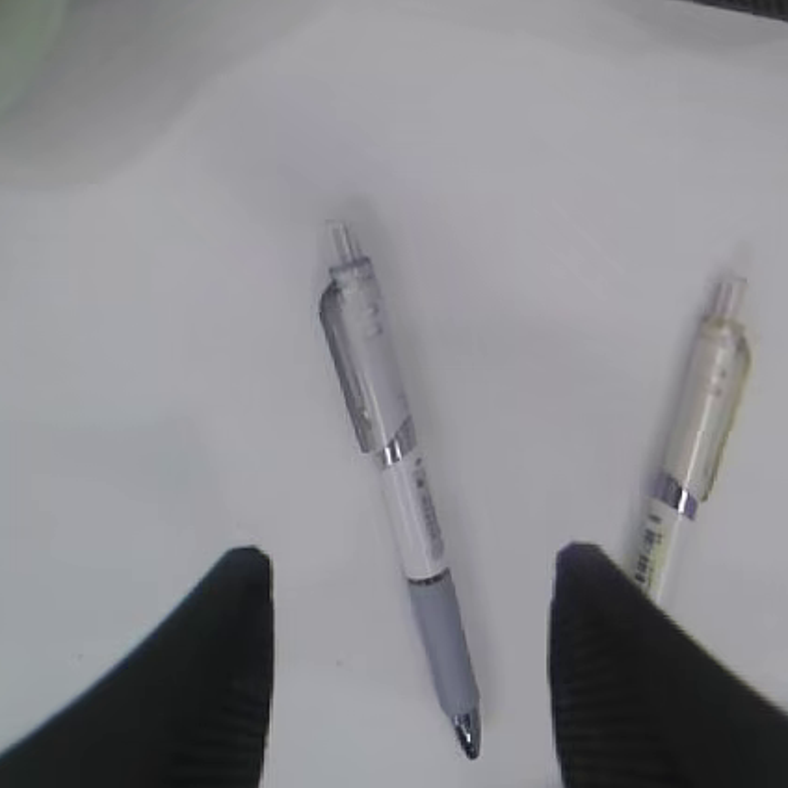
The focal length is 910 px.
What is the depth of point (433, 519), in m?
0.235
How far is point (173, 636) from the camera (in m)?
0.093
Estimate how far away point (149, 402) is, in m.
0.231
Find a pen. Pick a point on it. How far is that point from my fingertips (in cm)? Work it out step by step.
Where the fingertips would meet: at (413, 612), depth ≈ 12.0 cm
Pen: at (352, 318), depth ≈ 22.3 cm
Ahead = object depth - fingertip depth = 22.3 - 12.0 = 10.3 cm
Right of the fingertips ≈ -1.3 cm
Down from the fingertips ≈ -4.5 cm
Total distance = √(ahead² + right² + down²) = √(10.3² + (-1.3)² + (-4.5)²) = 11.3 cm
